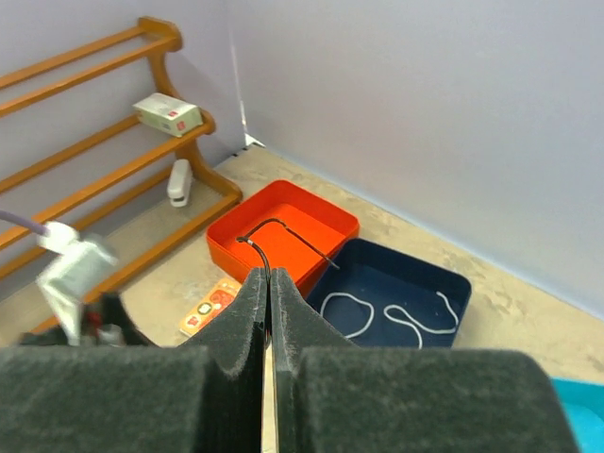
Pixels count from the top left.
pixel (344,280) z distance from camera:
63 centimeters.
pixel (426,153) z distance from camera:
63 centimeters.
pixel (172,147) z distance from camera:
64 centimeters.
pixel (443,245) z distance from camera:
68 centimeters.
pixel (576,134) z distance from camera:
48 centimeters.
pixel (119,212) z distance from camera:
75 centimeters.
